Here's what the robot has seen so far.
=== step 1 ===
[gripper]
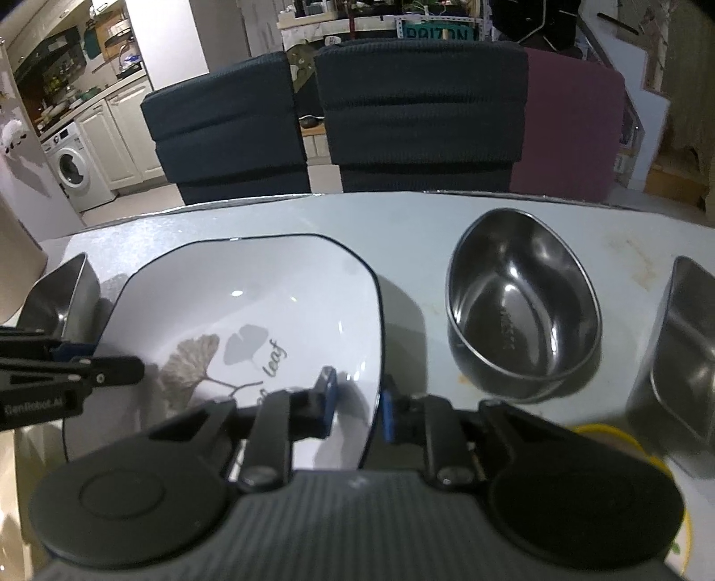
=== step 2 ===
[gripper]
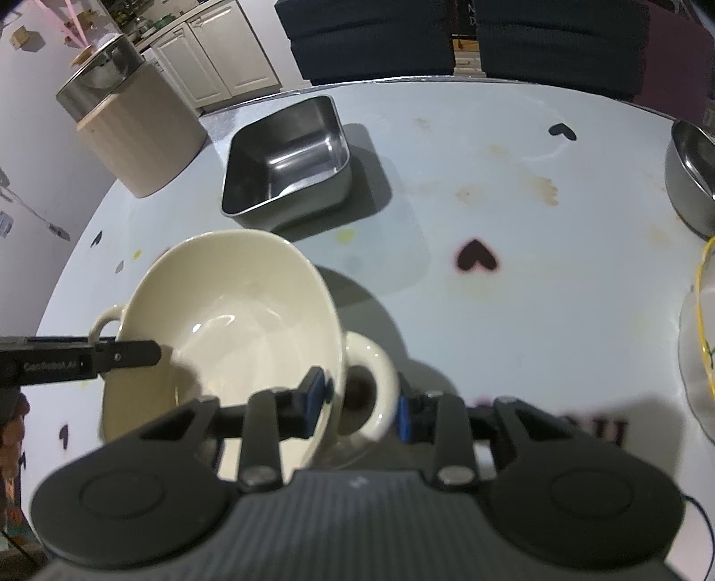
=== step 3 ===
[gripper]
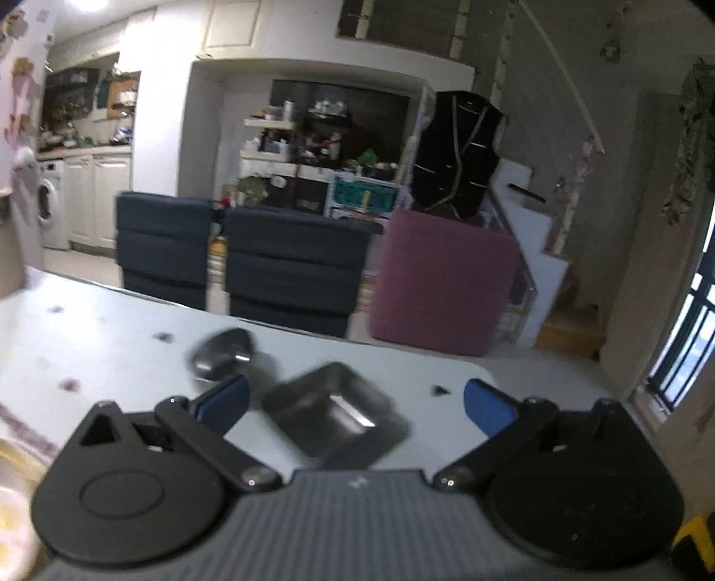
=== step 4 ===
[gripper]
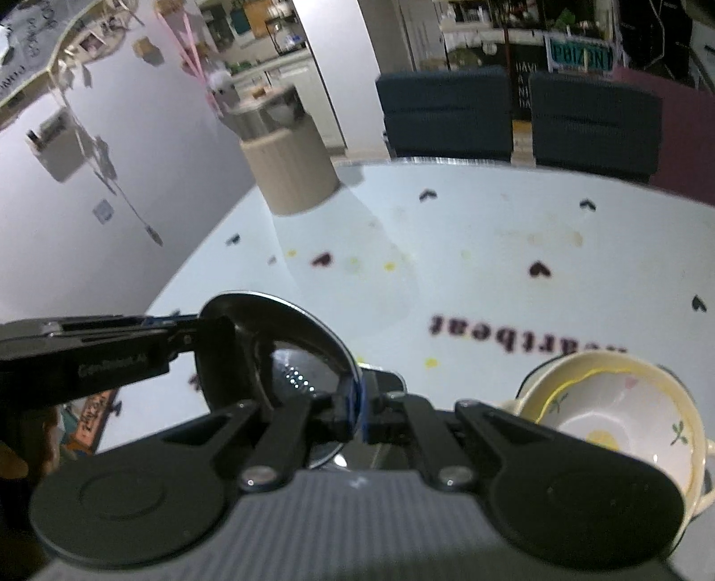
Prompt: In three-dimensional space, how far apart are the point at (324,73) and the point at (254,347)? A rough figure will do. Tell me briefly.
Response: Around 230 centimetres.

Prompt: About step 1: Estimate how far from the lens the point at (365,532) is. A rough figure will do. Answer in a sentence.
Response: That's 4 centimetres.

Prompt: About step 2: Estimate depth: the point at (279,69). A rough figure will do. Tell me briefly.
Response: Approximately 171 centimetres.

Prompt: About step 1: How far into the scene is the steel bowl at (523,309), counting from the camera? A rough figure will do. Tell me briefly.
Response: Roughly 20 centimetres.

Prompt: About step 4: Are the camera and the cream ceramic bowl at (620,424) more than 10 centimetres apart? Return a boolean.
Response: True

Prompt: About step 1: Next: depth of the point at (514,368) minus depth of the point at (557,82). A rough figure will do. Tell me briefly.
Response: -84 centimetres.

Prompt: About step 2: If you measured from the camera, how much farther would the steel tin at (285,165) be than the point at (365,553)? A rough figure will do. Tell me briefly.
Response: By about 27 centimetres.

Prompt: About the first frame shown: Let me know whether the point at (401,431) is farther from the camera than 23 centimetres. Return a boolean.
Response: False

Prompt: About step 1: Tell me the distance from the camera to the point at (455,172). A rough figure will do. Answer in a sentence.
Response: I'd say 62 centimetres.

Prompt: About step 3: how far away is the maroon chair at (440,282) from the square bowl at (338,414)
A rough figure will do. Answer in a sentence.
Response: It comes to 150 centimetres.

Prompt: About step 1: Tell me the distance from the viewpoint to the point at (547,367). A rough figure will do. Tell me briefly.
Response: Somewhere near 17 centimetres.

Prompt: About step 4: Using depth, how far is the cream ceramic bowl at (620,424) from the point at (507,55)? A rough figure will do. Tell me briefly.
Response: About 199 centimetres.

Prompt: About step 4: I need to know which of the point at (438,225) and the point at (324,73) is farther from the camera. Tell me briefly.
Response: the point at (324,73)

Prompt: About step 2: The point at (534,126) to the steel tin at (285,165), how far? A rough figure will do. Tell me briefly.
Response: About 25 centimetres.

